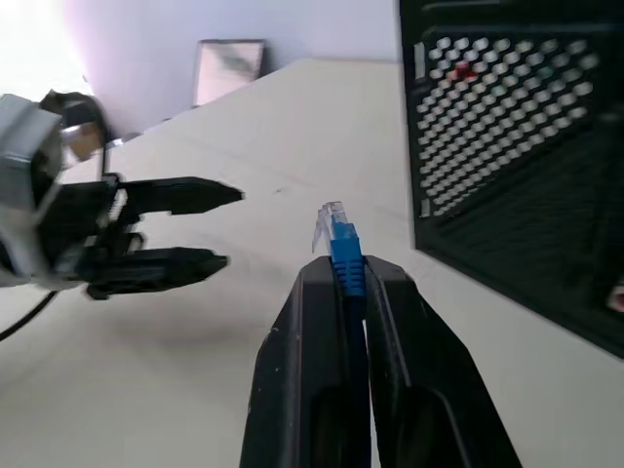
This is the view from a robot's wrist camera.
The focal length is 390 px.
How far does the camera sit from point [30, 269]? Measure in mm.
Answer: 199 millimeters.
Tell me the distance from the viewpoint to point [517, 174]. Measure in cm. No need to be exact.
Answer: 20 centimeters.
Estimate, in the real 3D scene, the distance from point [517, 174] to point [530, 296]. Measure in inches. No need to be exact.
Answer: 3 inches.
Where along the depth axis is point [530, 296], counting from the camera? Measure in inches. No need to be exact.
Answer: 9 inches.
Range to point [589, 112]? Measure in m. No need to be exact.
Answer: 0.16 meters.
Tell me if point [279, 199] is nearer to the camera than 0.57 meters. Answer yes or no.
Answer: Yes.
